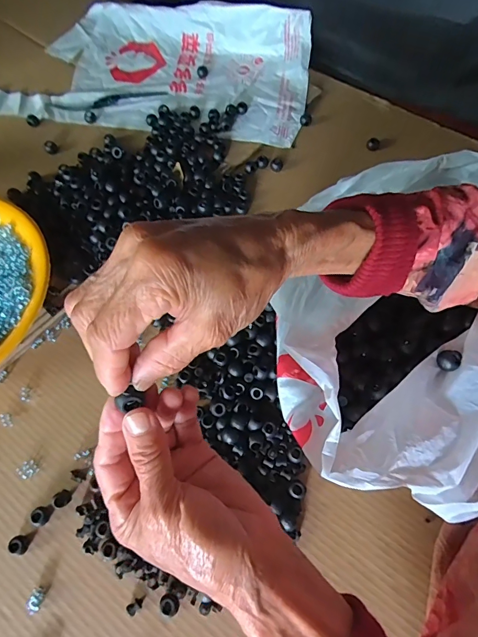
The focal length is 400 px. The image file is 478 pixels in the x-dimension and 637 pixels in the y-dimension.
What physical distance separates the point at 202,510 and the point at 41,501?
22.3 cm

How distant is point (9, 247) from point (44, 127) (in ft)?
0.70

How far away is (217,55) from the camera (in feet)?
1.98

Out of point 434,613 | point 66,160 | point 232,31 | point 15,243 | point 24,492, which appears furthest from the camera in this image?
point 232,31

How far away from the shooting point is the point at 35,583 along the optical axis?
12.39 inches

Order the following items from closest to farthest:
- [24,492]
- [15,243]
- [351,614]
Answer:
[351,614]
[24,492]
[15,243]

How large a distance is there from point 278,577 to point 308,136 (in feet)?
1.69

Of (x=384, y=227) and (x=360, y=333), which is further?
(x=360, y=333)

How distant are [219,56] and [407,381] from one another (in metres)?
0.56

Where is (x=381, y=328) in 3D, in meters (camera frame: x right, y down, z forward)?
(0.117, 0.009, 0.328)

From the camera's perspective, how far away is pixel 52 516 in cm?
33.7

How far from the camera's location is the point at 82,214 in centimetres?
44.8

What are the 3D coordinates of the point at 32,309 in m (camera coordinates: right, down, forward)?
(-0.204, -0.009, 0.386)

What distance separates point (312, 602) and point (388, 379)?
0.16 meters

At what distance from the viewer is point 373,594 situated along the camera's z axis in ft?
1.03

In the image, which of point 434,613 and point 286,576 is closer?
point 286,576

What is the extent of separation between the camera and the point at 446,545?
1.025 ft

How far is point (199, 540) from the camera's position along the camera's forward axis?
0.19 metres

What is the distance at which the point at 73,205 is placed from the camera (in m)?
0.45

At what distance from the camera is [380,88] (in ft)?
1.93

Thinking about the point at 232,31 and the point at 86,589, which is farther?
the point at 232,31

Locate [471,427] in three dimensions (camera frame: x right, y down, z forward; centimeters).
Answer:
(15.8, 7.5, 27.2)

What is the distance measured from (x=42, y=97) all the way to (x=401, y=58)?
0.49m
